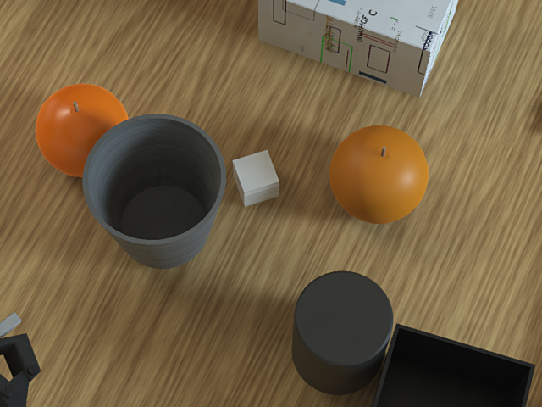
Input: Looking at this photo, what's the depth of the cylinder at (340, 331)?
a: 13.0 in
b: 28.4 in
Output: b: 28.4 in
Input: Does the cup at (156, 187) sit beyond the 10 in mark from the camera?
a: Yes
b: No
Output: a: Yes
Input: How far off is the block at (256, 178) from whoever took this picture?
a: 20.1 in
b: 31.9 in
Output: b: 31.9 in
